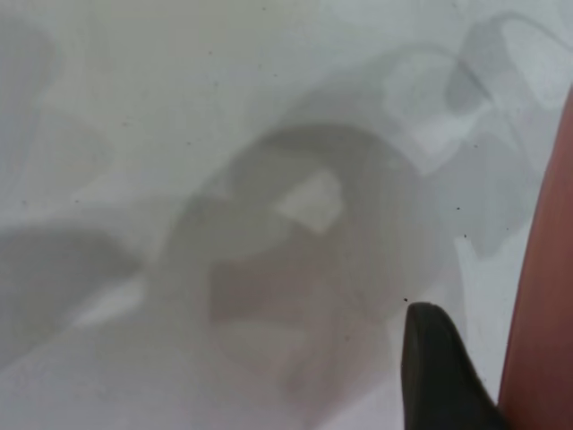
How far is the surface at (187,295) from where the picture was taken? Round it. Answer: From the lens, the surface at (187,295) is about 0.22 m away.
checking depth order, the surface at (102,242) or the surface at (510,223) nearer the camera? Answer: Looking at the surface at (102,242) and the surface at (510,223), what sits nearer the lens is the surface at (102,242).
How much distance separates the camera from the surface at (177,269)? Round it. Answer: The camera sees the surface at (177,269) at a depth of 0.22 m.
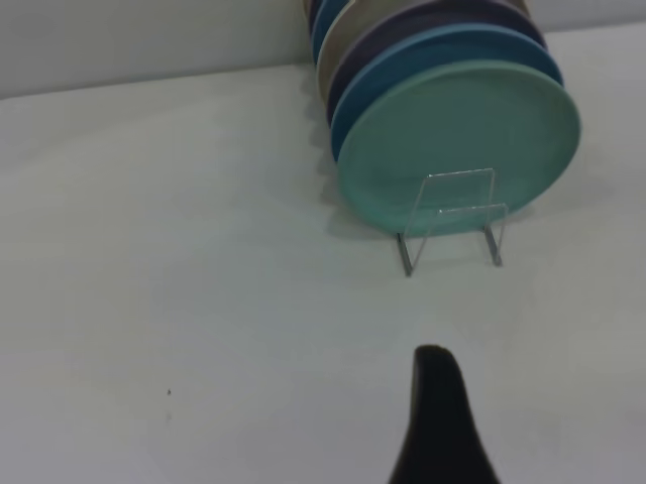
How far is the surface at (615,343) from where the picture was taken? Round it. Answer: From the lens, the surface at (615,343) is about 0.53 m away.
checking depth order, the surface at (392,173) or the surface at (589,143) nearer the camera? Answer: Looking at the surface at (392,173) and the surface at (589,143), what sits nearer the lens is the surface at (392,173).
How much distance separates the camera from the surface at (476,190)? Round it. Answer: The camera sees the surface at (476,190) at a depth of 0.54 m.
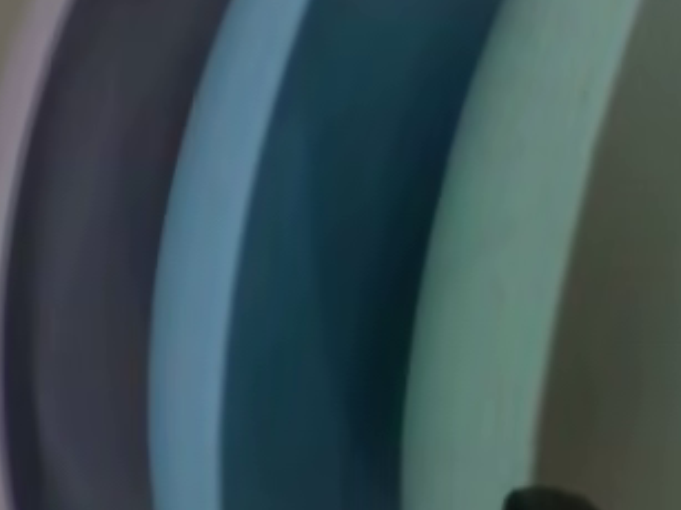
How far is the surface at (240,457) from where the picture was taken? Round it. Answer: From the lens, the surface at (240,457) is about 0.17 m away.
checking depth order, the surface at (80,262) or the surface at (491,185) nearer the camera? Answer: Looking at the surface at (80,262) and the surface at (491,185), what sits nearer the lens is the surface at (491,185).
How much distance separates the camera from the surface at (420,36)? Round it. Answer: The camera sees the surface at (420,36) at a depth of 0.18 m.
